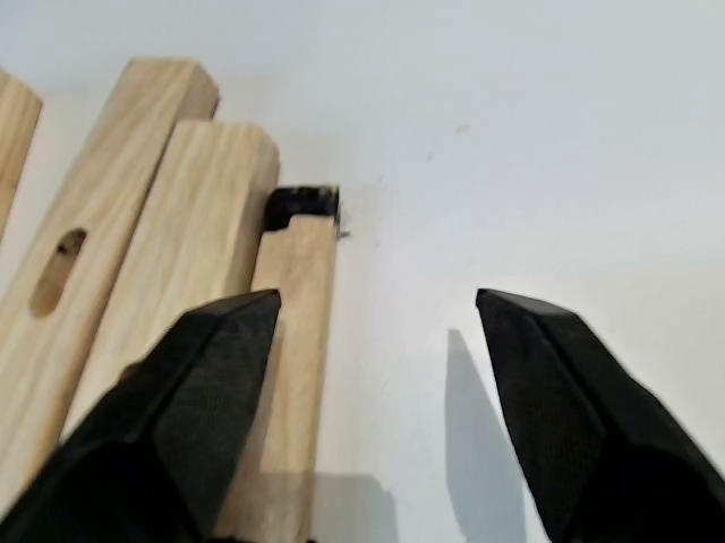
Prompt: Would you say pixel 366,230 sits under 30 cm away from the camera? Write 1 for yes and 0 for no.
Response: 1

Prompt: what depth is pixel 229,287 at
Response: About 11.6 cm.

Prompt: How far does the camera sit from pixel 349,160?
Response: About 15.1 cm.

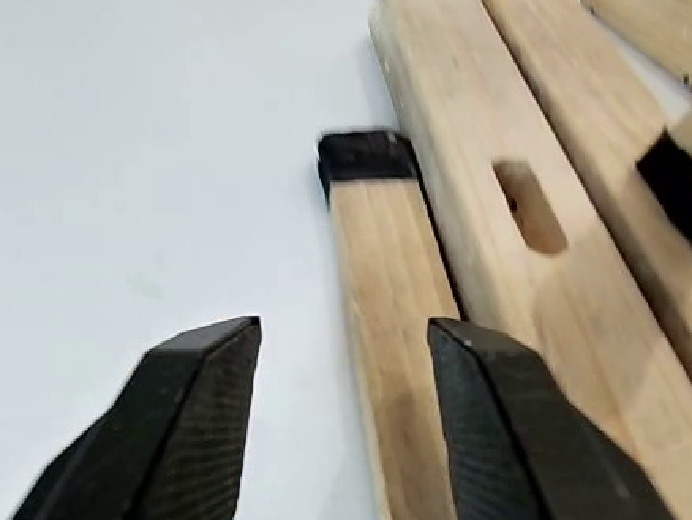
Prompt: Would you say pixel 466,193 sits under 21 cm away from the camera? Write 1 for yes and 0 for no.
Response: 1

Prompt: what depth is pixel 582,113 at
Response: About 15.5 cm.

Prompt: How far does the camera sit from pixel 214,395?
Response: About 7.1 cm.

